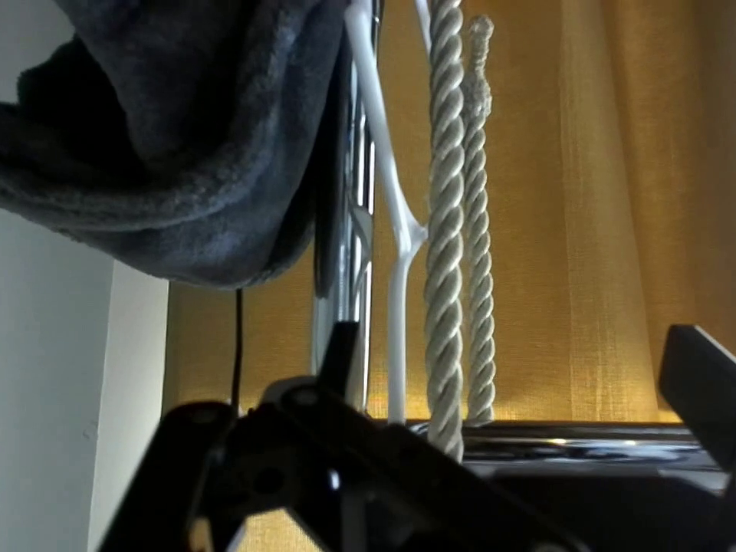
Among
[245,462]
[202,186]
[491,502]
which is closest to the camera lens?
[491,502]

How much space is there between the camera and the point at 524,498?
0.285ft

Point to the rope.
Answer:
[445,231]

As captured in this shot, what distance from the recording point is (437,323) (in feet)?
0.615

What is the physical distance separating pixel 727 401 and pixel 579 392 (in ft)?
2.106

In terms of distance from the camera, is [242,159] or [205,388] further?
[205,388]

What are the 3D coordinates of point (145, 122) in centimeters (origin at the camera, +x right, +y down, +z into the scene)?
(-6.7, -4.7, 17.6)

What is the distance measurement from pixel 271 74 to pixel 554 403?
0.658 meters

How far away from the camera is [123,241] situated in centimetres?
18.1

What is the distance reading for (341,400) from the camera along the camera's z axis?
11.6 centimetres

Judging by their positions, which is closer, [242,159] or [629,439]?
[242,159]

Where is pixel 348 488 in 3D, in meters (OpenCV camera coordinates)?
(-0.003, 0.036, 0.095)

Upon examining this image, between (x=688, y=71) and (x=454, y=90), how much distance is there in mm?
829

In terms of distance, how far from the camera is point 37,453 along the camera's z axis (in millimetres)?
913

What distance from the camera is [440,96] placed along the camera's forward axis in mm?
203

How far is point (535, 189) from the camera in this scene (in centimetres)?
79.8

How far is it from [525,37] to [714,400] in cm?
84.1

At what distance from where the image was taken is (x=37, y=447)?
914 mm
